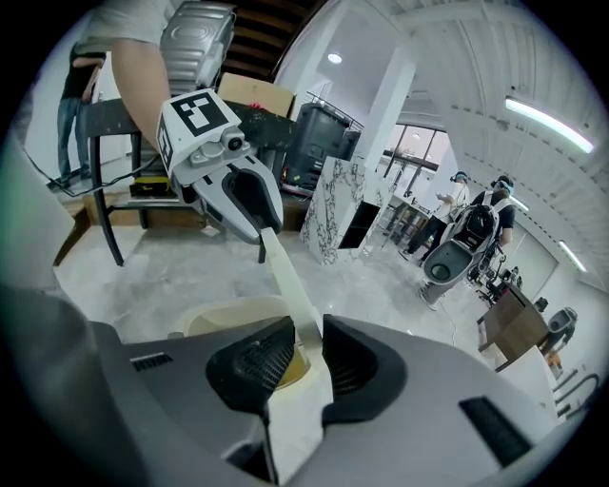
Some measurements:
Query: Depth of point x=407, y=289 from the viewer?
Options: 6.57 m | 1.36 m | 2.99 m | 14.45 m
Result: 1.36 m
Query: Need the camera-distance difference: point x=414, y=212 minus point x=333, y=272.
Options: 1.07 m | 1.85 m | 3.19 m
Result: 1.07 m
Query: Give me the range from the camera to point x=343, y=278.
Options: 7.56 m | 4.07 m | 2.19 m | 1.18 m
Result: 1.18 m
Query: Tell me the distance from the camera to point x=372, y=139.
Options: 2.66 m | 5.56 m | 1.27 m | 0.61 m
Result: 1.27 m
Query: Which of point x=382, y=128 and point x=216, y=165 is at the greater distance from the camera?
Options: point x=382, y=128 | point x=216, y=165
Result: point x=382, y=128
